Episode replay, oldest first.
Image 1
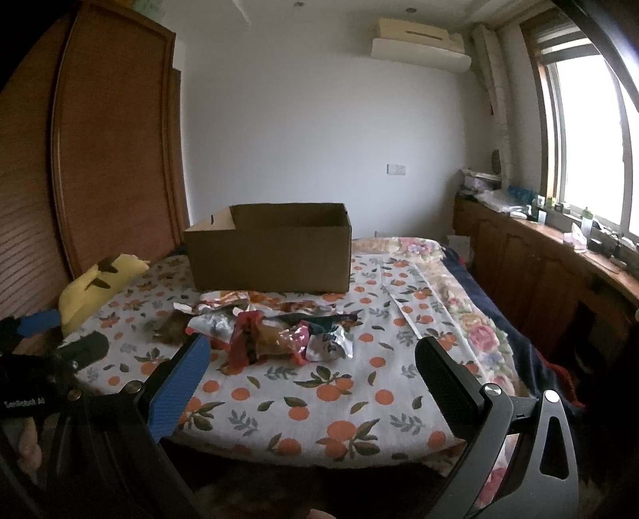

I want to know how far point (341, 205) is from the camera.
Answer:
23.7 in
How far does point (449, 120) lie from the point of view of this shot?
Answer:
66.5 in
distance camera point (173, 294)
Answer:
17.5 in
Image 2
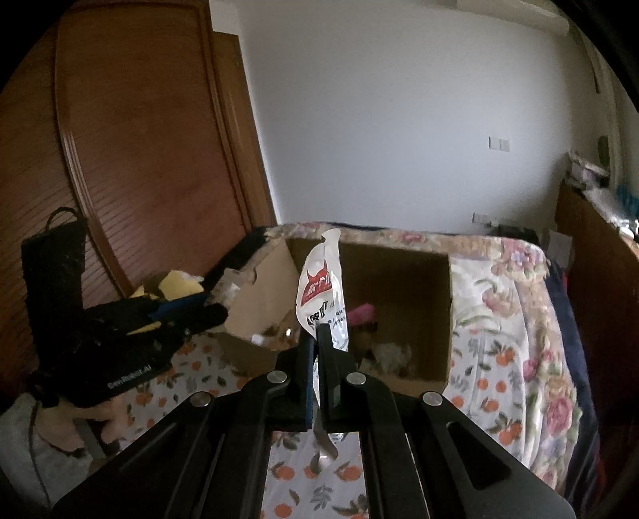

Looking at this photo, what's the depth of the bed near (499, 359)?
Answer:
11.7 in
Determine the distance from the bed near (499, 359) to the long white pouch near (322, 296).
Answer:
14.7 in
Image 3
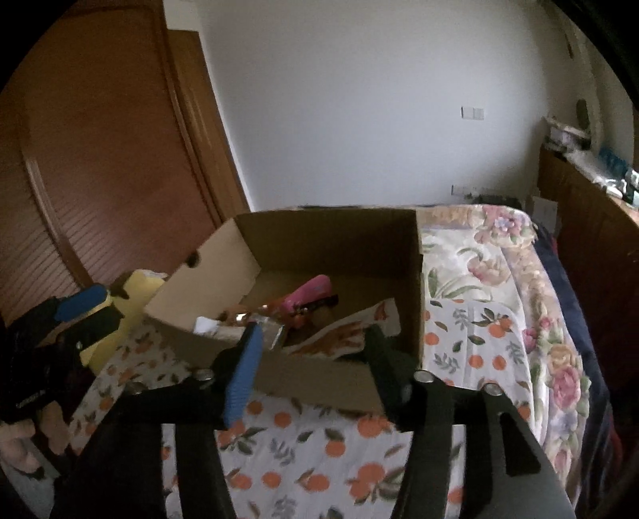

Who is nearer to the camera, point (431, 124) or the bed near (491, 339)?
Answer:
the bed near (491, 339)
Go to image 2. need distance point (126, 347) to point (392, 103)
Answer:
74.8 in
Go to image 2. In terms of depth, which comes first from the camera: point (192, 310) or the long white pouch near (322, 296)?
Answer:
the long white pouch near (322, 296)
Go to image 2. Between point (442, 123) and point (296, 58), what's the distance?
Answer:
48.1 in
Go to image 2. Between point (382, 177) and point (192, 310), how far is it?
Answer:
73.8 in
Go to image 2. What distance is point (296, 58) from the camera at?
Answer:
56.1 in
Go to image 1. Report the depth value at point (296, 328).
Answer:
12.2 in
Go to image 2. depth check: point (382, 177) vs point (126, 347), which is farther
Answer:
point (382, 177)
